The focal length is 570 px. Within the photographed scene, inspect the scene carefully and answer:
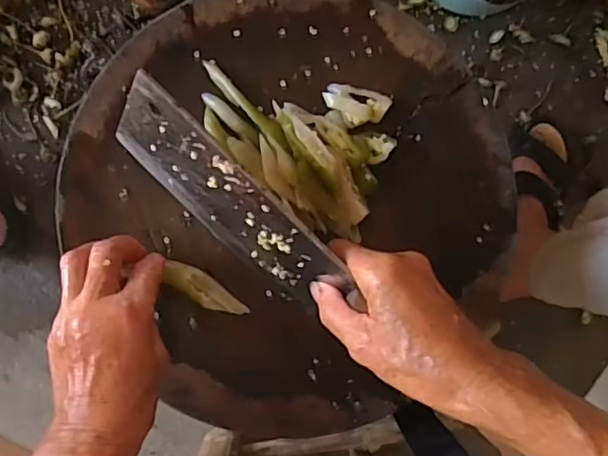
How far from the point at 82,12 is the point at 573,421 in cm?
70.3

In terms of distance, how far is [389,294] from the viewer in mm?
324

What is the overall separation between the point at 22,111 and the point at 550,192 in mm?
661

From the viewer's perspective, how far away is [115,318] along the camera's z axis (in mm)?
345

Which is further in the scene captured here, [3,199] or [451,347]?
[3,199]

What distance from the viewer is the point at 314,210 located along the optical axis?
0.435m

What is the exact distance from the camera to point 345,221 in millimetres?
439

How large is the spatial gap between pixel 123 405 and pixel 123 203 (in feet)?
0.510

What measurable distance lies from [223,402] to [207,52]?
269 millimetres

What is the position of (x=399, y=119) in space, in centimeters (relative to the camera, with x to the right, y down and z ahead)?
(7.6, -8.6, 45.4)

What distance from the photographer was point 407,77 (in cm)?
45.4

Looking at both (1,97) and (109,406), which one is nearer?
(109,406)

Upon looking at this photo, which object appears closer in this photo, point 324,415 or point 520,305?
point 324,415

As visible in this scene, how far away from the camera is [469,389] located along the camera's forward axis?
0.304 m

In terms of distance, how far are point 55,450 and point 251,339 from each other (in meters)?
0.158

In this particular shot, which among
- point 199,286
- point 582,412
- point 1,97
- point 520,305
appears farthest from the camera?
point 520,305

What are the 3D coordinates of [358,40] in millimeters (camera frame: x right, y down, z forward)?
(43, -148, 452)

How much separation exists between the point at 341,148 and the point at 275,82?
0.248 feet

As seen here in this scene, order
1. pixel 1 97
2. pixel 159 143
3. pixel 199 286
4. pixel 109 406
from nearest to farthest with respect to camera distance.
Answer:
pixel 109 406 < pixel 159 143 < pixel 199 286 < pixel 1 97

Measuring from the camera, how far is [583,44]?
773mm

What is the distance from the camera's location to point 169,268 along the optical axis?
42.2 centimetres

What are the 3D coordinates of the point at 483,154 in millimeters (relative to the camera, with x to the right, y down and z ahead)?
(144, -59, 460)

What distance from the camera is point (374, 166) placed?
44.7 centimetres
